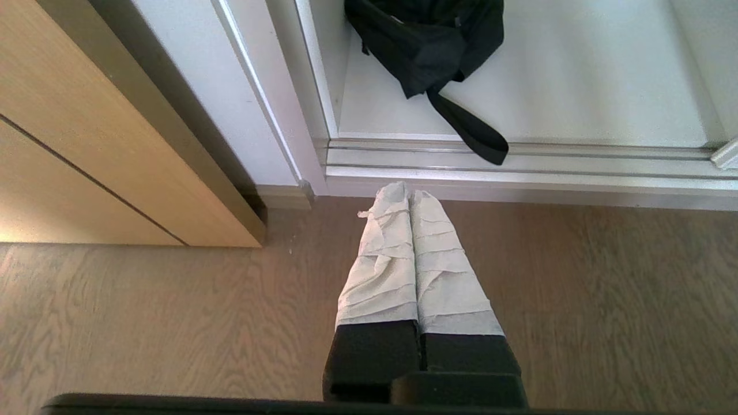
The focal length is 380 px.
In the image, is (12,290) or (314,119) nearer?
(314,119)

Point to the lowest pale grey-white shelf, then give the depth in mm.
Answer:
(577, 86), 786 mm

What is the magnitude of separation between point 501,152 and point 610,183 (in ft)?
0.730

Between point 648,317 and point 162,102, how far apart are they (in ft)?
2.783

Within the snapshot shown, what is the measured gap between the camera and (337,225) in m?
0.769

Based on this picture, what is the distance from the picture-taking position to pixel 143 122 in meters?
0.407

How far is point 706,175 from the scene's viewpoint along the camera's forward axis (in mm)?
703

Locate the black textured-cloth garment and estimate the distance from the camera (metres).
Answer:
(426, 46), 0.718 metres

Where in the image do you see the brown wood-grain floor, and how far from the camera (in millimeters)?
[144,323], 698 millimeters

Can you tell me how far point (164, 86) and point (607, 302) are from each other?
818 millimetres

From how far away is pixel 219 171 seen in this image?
571mm

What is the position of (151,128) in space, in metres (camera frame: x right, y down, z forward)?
(-0.247, -0.093, 0.418)

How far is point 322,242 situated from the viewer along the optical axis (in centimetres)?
75.4

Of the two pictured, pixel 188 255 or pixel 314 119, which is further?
pixel 188 255

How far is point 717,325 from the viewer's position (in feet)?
2.171

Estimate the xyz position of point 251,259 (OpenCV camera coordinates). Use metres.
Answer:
(-0.237, 0.096, 0.741)

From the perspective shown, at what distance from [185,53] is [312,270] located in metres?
0.428

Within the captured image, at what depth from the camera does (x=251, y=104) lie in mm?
538

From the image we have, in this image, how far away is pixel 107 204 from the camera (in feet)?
2.004
